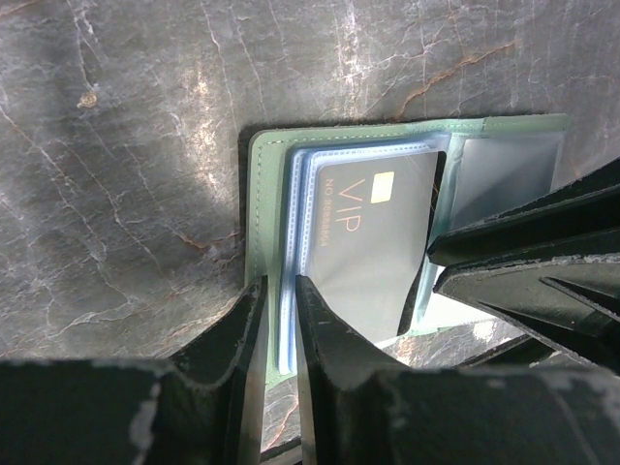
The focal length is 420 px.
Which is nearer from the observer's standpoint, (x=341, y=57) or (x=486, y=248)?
(x=341, y=57)

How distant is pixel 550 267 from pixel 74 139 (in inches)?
6.17

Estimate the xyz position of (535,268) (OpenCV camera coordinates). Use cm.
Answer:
(7.9, 1.3, 15.1)

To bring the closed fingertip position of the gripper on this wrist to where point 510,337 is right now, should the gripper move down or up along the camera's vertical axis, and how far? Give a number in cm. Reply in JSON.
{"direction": "down", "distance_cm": 4.7}

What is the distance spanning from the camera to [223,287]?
0.144 metres

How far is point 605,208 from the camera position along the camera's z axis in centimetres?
15.7

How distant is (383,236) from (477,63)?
0.077m

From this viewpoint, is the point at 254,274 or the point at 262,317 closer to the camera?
the point at 262,317

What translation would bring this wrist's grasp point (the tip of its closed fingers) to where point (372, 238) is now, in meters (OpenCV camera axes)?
(0.033, -0.017, 0.007)

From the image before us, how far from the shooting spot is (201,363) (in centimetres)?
7.4

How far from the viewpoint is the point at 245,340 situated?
88 mm

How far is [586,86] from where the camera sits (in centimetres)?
20.7

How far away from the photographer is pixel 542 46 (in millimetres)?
180

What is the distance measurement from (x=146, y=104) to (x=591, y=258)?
147 mm

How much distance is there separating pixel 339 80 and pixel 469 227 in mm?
77

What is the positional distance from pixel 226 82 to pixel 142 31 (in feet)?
0.082

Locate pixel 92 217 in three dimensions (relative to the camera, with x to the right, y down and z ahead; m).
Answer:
(-0.061, -0.004, 0.113)

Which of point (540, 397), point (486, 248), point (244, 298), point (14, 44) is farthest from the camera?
point (486, 248)

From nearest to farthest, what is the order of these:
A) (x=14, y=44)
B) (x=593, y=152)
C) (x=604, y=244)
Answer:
(x=14, y=44) < (x=604, y=244) < (x=593, y=152)

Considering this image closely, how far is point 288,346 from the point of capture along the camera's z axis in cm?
16.4

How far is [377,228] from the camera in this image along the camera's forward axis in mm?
155

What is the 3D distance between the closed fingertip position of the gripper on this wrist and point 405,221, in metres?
0.053

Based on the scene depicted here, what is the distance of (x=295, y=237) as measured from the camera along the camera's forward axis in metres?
0.142

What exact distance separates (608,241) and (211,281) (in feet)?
0.436

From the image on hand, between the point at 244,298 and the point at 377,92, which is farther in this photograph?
the point at 377,92

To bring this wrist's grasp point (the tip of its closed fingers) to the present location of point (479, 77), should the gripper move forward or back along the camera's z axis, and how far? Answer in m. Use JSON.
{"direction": "forward", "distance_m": 0.019}

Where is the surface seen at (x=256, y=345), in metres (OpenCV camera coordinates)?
(-0.012, 0.025, 0.091)
